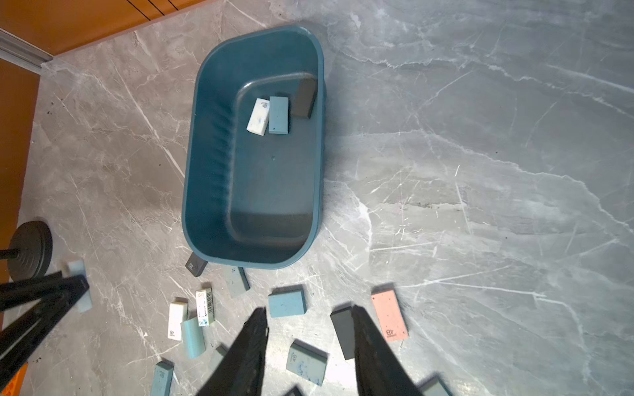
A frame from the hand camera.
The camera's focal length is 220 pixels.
Would swinging the camera right bring the light blue eraser near (x=190, y=329) closer to the middle of the image?
Answer:
no
In image pixel coordinates, with x growing rightward, does the light blue eraser near (x=190, y=329) have a smaller x value than the pink eraser near (x=384, y=300)?
Answer:
yes
